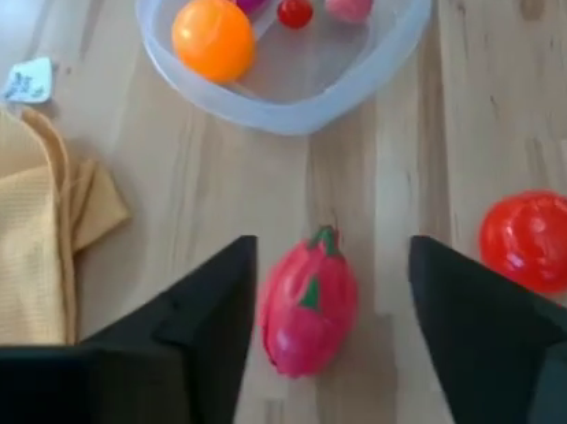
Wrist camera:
Does hugging the left side of the frame give more or less clearance from the glossy red tomato located at x=540, y=240 than hugging the right side?
Answer:
more
If the glossy red tomato located at x=540, y=240 were stacked directly on top of the orange ball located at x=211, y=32, which way would the glossy red tomato located at x=540, y=240 have to shift sideways in the image: left or right?
Answer:
left
Gripper's leading side when heading for the orange ball, camera view: right or left?
Answer:
left
Discarding the one that sits higher in the picture, which of the glossy red tomato located at x=540, y=240 or the shiny red tomato located at x=293, y=8 is kept?
Answer:
the glossy red tomato
